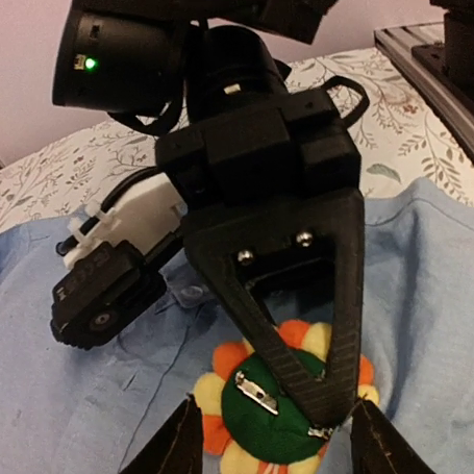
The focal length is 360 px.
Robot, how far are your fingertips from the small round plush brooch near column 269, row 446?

approx. 1.7 cm

